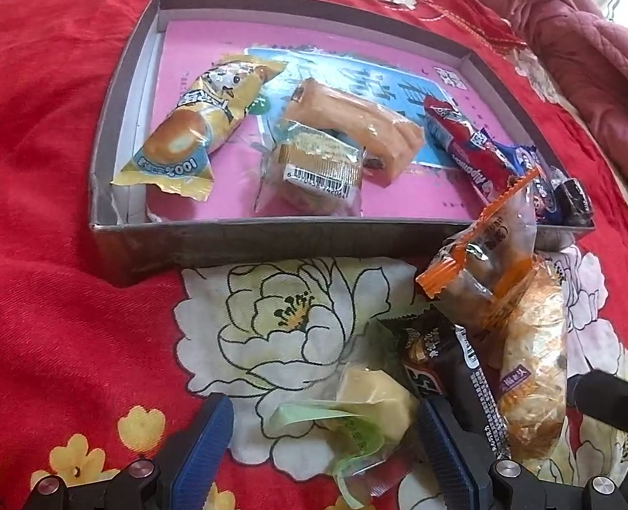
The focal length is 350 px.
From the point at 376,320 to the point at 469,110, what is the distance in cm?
23.4

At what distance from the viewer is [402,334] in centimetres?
12.5

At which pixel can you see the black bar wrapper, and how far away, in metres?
(454, 380), 0.102 metres

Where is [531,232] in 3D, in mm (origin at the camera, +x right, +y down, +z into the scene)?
(85, -12, 118)

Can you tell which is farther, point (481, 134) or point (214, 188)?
point (481, 134)

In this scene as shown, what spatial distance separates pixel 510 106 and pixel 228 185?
273 millimetres

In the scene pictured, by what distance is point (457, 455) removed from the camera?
7.4 centimetres

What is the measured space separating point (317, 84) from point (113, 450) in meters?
0.19

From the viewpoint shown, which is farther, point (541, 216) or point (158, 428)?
point (541, 216)

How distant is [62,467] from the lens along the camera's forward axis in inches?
2.84

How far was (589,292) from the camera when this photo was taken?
0.676ft

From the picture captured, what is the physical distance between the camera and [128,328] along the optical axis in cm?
10.3

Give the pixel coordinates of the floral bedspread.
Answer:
[0,262]

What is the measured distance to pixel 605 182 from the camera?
1.171 ft

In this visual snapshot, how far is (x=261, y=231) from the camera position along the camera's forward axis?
0.11 metres

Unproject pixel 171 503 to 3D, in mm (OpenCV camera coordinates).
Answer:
(-33, 54, 58)

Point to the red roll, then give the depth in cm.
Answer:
(471, 145), 19.2 cm

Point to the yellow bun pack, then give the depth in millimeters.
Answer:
(202, 122), 130 millimeters

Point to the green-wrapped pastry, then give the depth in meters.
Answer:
(370, 419), 0.103 meters

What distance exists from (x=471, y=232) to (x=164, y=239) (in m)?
0.11

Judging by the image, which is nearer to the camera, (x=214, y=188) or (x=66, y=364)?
(x=66, y=364)

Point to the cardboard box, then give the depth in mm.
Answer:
(280, 243), 122 mm

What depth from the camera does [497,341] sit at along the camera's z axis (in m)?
0.13
